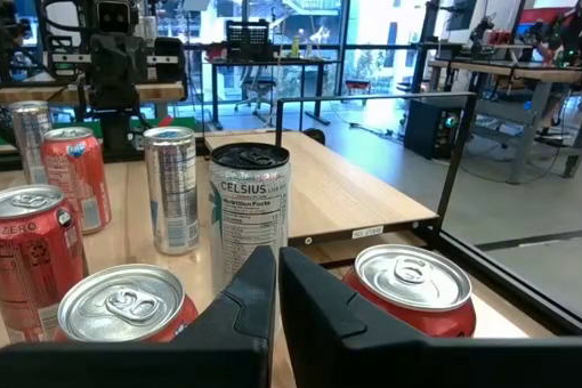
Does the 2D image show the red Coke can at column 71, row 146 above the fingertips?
yes

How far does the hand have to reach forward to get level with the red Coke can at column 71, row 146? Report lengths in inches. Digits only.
12.3

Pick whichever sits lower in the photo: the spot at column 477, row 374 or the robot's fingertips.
the spot at column 477, row 374

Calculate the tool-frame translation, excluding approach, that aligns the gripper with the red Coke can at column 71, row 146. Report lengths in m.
left by 0.207, then down by 0.031

